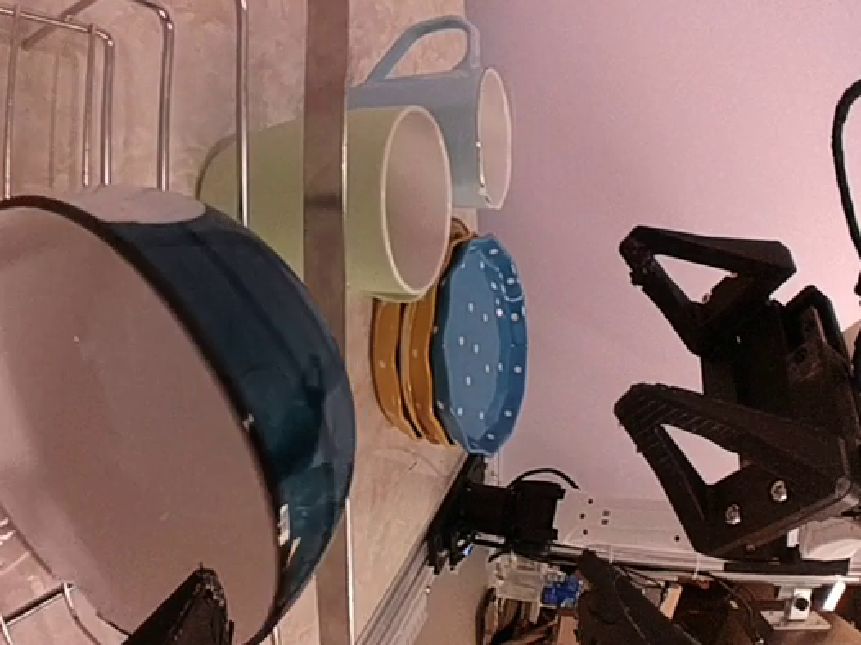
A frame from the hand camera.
### Euclidean distance, fingertips → the blue plate at (478, 349) in centimeters? Answer in JSON.
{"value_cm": 43.1}

### Side of the rack at (321, 161) with respect to the end effector: left or right? Answer in JSON.
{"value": "left"}

### Compute the x-y correction (gripper frame, no approach) needed to point the gripper at the light blue mug at (467, 99). Answer in centimeters. Answer in JSON. Use signs: + is right and up.
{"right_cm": 3.8, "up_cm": 6.0}

### Teleop check — nudging the hand 32 cm forward, would it still be short of the light blue mug at (467, 99)? Answer in JSON.
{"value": false}

